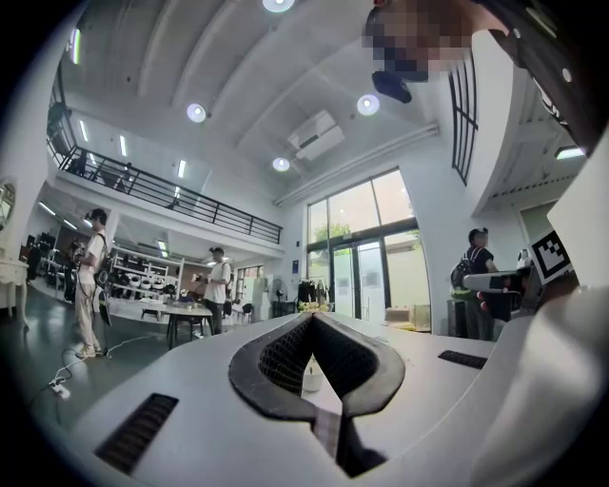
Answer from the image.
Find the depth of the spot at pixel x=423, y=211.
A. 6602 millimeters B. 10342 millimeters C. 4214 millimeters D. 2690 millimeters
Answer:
D
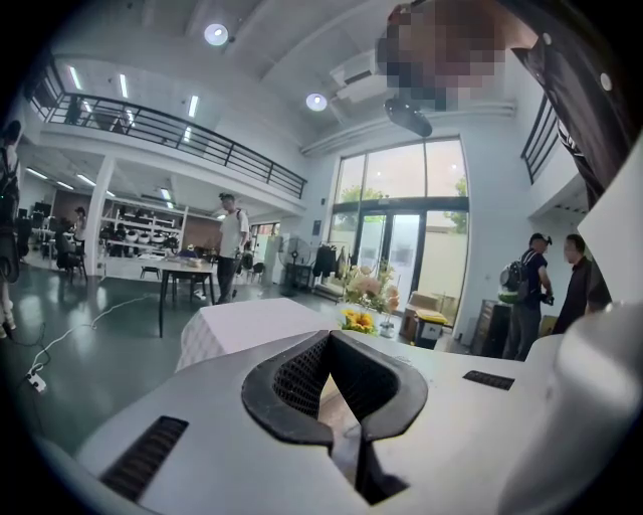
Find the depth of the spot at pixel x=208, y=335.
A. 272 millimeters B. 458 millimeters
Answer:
B
